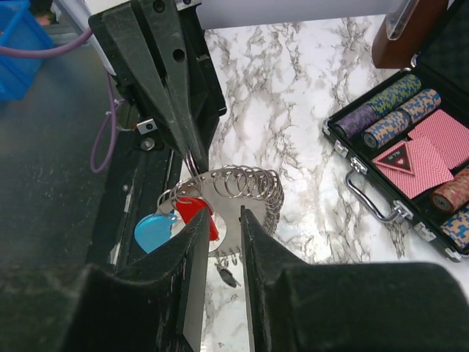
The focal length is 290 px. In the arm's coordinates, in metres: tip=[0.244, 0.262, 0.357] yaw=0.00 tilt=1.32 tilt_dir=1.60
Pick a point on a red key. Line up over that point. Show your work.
Red key: at (187, 207)
Going straight down, the gripper lands at: (238, 240)
Gap right in the picture ≈ -0.029 m
Gap up in the picture ≈ 0.016 m
Picture right, in the arm's axes = (cos(yaw), sin(yaw)) = (cos(0.00), sin(0.00)) = (1.000, 0.000)
Picture up, in the arm's axes = (-sin(yaw), cos(yaw)) = (0.000, 1.000)
Move = gap right × picture right + gap up × picture up = -0.029 × (1.000, 0.000) + 0.016 × (0.000, 1.000) = (-0.029, 0.016) m
Goal = tip + move = (0.244, 0.262) + (-0.029, 0.016) = (0.215, 0.278) m
Length of the move = √((-0.029)² + 0.016²) = 0.033 m
Lined up to begin with (within 0.02 m)? 0.033 ≥ 0.02, so no
